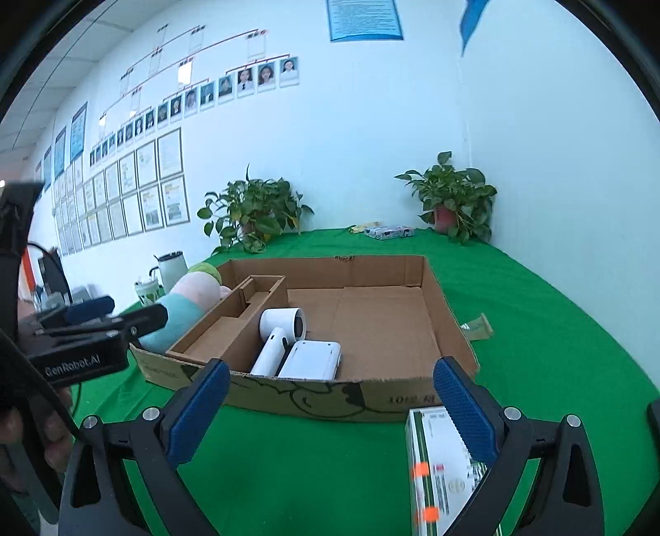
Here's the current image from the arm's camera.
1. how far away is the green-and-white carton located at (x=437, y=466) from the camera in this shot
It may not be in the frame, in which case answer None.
0.16 metres
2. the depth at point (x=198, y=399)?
0.07 metres
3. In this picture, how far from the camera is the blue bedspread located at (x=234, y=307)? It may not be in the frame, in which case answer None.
None
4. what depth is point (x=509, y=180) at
0.69 metres
